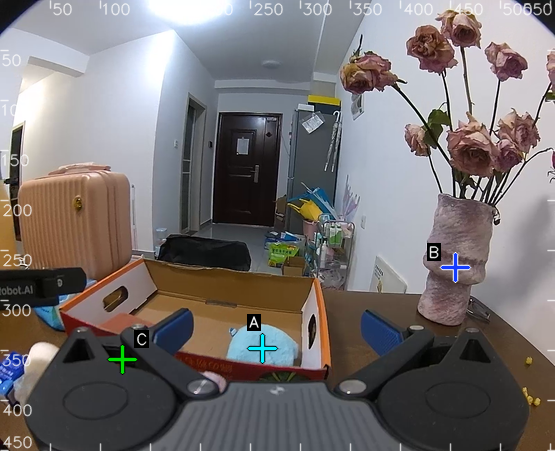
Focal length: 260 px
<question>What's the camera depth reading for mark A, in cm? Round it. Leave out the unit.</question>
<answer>29</answer>
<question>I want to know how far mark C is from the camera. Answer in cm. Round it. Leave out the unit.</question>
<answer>7</answer>
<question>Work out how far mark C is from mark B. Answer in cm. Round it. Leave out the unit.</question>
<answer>47</answer>
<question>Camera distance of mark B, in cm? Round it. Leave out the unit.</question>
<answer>37</answer>
